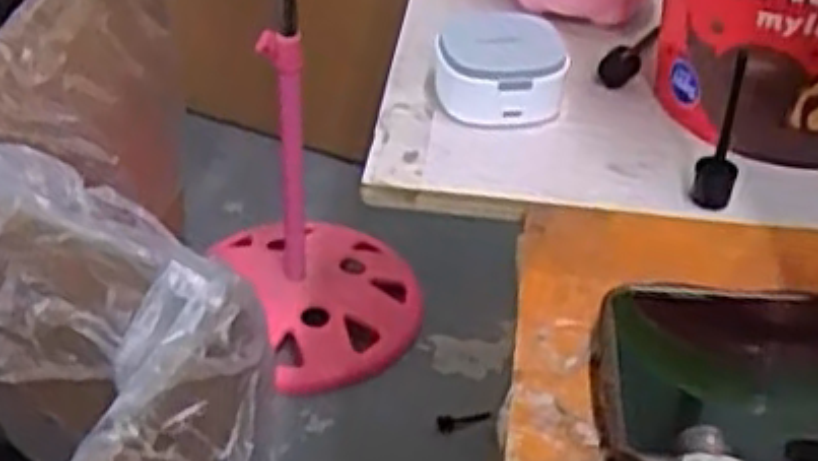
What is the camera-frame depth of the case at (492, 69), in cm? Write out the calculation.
Edge pixels: (433, 69), (568, 69)
Actual size across the view ≈ 5.8 cm
Size in the image = 568 − 433 = 135 px
Focal length ≈ 1180 px
Distance = focal length × actual size / size in the image = 1180 × 5.8 / 135 = 50.7 cm
